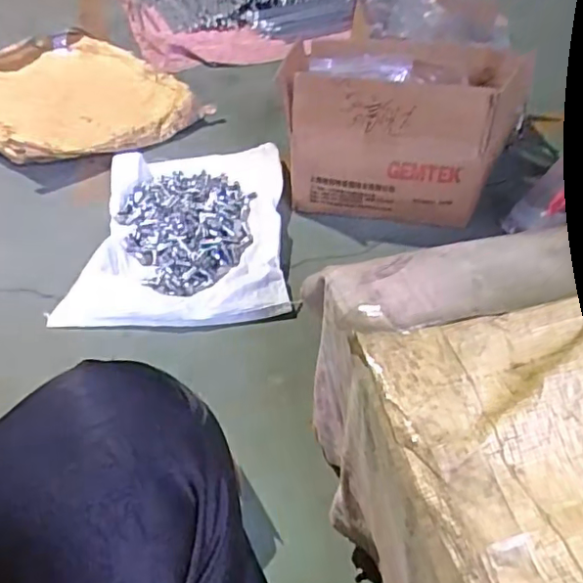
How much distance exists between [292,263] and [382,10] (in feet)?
2.24

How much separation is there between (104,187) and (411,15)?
758 mm

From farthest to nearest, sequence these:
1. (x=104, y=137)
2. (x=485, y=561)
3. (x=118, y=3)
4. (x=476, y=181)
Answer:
(x=118, y=3) > (x=104, y=137) > (x=476, y=181) > (x=485, y=561)

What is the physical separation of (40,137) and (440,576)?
4.771 feet

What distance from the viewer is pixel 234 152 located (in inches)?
52.92

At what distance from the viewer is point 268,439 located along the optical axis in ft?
2.50

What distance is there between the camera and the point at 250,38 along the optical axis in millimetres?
2099

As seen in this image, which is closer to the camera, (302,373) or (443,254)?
(443,254)

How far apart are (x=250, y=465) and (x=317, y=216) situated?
0.58m

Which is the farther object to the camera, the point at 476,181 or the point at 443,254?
the point at 476,181

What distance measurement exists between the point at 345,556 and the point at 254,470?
15.1cm

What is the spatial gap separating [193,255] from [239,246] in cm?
9.0

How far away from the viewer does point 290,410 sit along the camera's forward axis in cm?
79.2

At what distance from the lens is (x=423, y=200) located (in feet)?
3.57

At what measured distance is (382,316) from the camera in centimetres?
49.5

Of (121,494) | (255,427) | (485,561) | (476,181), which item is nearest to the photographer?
(121,494)

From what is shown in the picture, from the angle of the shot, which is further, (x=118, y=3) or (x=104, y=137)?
(x=118, y=3)

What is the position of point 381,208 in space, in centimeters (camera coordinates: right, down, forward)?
(17.5, -16.0, 112.5)

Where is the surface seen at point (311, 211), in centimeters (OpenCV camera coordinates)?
(4.0, -16.0, 116.4)

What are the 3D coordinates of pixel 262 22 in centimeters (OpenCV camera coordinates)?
(-10.2, -94.8, 205.0)

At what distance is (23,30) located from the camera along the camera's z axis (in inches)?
92.07

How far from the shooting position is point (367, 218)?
1.15m

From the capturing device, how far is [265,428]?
775 millimetres
